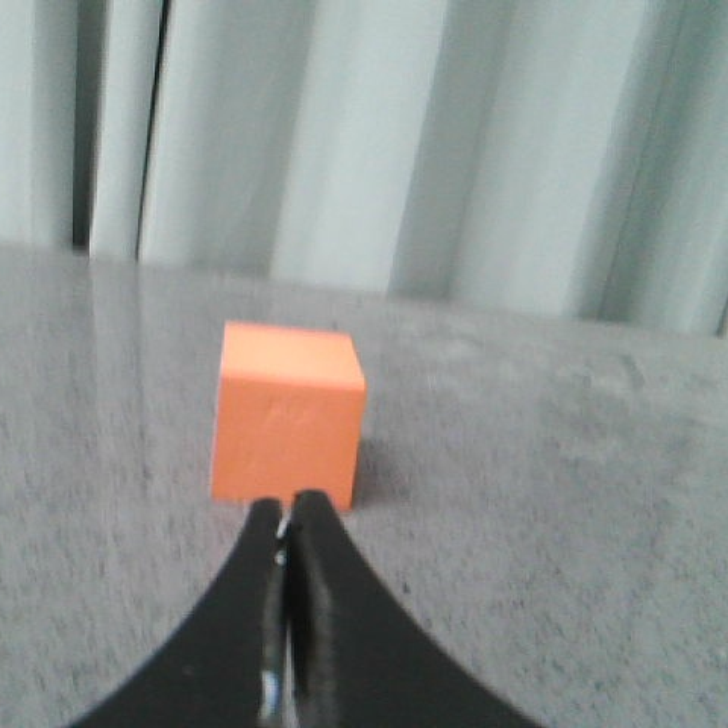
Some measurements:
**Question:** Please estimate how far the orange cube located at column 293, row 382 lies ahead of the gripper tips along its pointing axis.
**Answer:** Roughly 184 mm

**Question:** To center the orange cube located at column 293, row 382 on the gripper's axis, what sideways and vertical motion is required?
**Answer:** 1 mm left; 51 mm down

